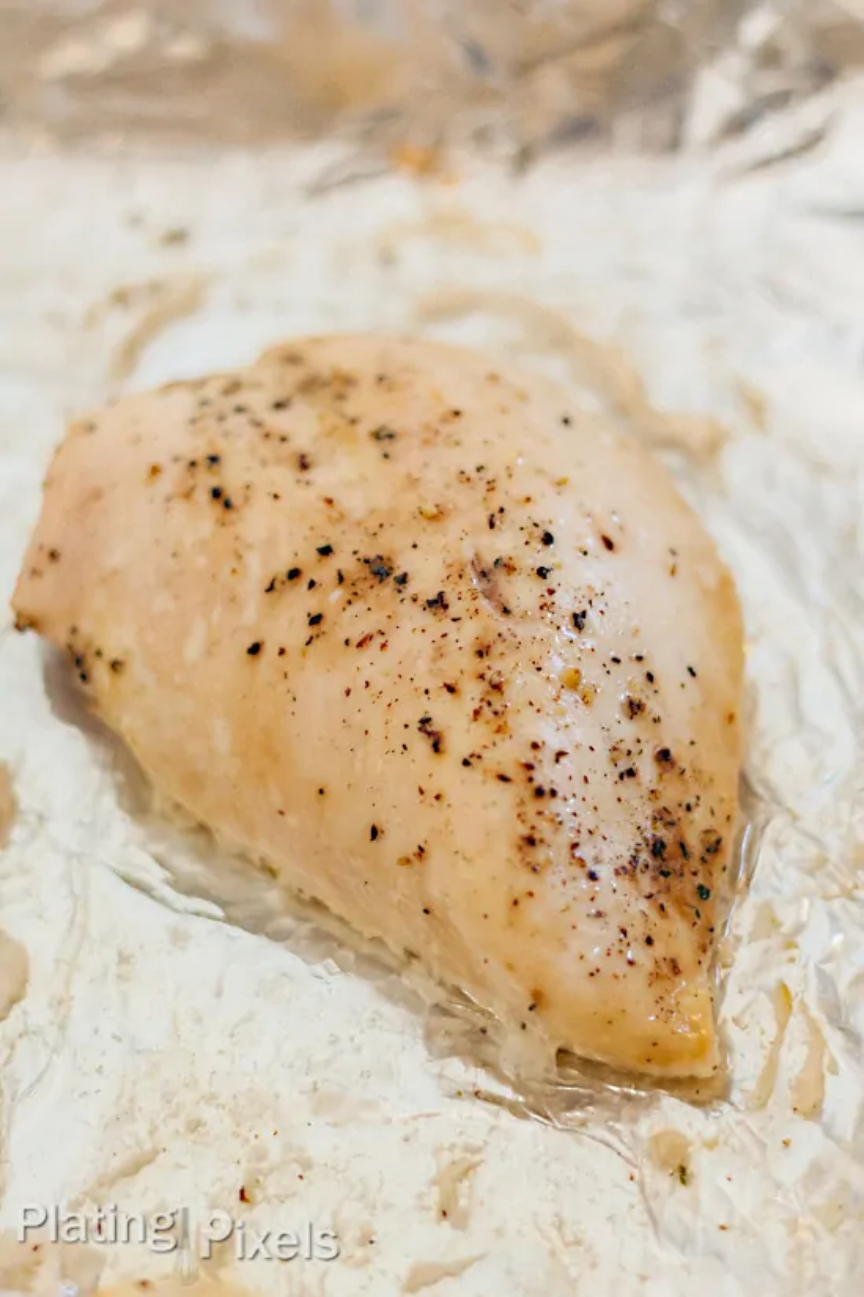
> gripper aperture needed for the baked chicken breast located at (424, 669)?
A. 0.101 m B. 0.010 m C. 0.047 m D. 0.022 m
A
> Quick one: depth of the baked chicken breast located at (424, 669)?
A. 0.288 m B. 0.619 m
A
